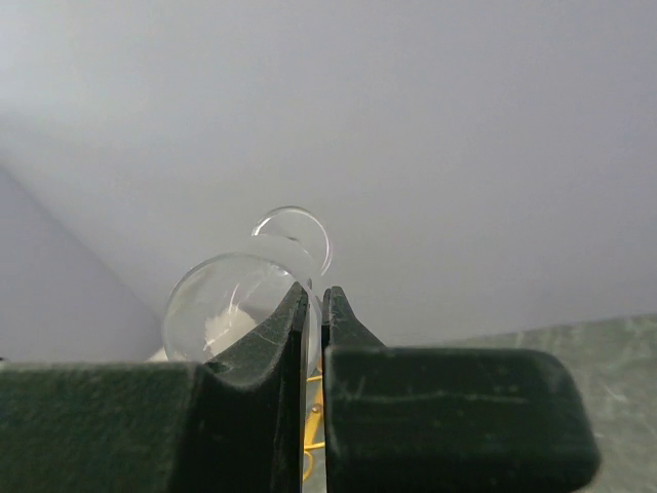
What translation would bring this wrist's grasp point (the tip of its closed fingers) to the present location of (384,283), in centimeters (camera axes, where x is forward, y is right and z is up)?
(59.3, 9.2, -5.7)

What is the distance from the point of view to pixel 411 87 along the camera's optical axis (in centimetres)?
51.1

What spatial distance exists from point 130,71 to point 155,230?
12.80 inches

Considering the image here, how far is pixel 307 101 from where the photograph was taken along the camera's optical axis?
0.562 m

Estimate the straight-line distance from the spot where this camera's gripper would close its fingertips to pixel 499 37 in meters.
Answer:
0.429

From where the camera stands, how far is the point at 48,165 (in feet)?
2.608

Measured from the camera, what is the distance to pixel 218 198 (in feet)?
2.377

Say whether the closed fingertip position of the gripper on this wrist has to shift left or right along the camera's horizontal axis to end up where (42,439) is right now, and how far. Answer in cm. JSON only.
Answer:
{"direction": "left", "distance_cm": 1.9}

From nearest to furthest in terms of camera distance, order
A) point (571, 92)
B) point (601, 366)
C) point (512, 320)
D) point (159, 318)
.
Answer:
point (571, 92) → point (601, 366) → point (512, 320) → point (159, 318)

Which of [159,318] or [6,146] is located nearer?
[6,146]

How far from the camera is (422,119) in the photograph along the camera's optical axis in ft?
1.744

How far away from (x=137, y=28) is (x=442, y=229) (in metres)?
0.535

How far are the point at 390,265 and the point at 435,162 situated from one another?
0.214 metres

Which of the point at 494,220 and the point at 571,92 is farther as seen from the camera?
the point at 494,220

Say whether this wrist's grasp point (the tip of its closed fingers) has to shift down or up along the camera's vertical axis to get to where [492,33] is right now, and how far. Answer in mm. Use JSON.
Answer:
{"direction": "up", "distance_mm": 251}

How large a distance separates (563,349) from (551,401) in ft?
2.383

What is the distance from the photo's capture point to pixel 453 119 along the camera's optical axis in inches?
20.46

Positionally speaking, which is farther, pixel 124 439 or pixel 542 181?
pixel 542 181

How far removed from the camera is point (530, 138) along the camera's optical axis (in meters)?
0.506

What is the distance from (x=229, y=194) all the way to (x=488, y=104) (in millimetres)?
441

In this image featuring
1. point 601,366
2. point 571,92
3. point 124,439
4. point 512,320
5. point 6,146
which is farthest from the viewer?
point 6,146

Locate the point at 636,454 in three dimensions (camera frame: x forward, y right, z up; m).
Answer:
(0.486, 0.366, -0.256)

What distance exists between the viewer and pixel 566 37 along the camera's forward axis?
428mm

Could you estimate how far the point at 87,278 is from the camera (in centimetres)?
91.1

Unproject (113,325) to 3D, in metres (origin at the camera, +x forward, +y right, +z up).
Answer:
(0.930, -0.517, -0.189)

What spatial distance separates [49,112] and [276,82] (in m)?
0.451

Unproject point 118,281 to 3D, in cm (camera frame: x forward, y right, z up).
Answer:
(96.9, -52.6, -9.3)
